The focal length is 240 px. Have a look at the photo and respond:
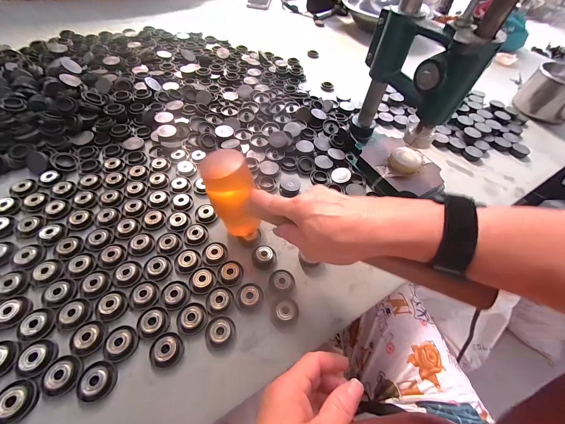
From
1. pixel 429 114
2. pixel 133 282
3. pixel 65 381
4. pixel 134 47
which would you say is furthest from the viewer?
pixel 134 47

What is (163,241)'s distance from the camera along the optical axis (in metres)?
0.318

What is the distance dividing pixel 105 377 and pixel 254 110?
0.456 metres

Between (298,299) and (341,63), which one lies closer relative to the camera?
(298,299)

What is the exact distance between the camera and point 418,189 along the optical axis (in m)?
0.382

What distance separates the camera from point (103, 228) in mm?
324

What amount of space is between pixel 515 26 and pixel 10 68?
4.668 ft

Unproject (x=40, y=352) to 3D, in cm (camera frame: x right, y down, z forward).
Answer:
(-23.7, 13.8, 23.8)

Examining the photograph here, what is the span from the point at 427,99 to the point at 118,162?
0.468 metres

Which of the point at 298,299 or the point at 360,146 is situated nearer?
the point at 298,299

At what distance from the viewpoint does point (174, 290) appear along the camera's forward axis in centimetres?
28.5

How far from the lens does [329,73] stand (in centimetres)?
65.2

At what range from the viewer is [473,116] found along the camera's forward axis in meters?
0.545

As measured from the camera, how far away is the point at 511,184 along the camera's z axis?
18.20 inches

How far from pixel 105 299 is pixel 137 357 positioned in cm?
7.4

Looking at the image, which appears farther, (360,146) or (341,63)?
(341,63)

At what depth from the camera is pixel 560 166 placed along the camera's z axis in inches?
19.79

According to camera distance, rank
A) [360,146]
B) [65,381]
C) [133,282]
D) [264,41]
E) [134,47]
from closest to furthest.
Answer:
[65,381]
[133,282]
[360,146]
[134,47]
[264,41]

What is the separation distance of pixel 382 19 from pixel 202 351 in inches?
18.95

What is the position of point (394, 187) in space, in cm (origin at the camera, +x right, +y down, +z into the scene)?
(17.6, -3.9, 38.3)

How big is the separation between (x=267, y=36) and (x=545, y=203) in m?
1.070

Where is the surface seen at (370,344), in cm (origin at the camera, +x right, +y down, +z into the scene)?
(13.4, 20.3, 37.2)

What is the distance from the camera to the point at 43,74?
1.499 feet
